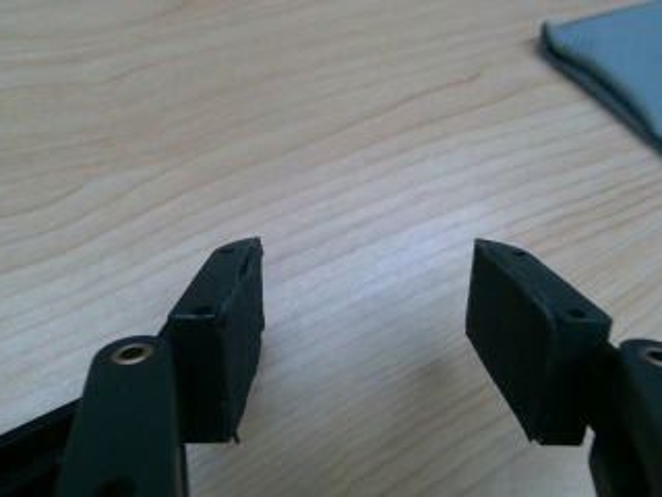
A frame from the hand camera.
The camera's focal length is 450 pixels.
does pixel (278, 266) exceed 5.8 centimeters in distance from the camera yes
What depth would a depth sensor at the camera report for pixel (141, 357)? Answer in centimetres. 6.6 centimeters
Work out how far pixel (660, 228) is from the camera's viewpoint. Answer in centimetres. 14.8 centimeters
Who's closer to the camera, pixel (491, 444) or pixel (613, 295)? pixel (491, 444)
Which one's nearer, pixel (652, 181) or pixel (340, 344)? pixel (340, 344)
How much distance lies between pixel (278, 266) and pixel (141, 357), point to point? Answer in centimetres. 6.2 centimeters
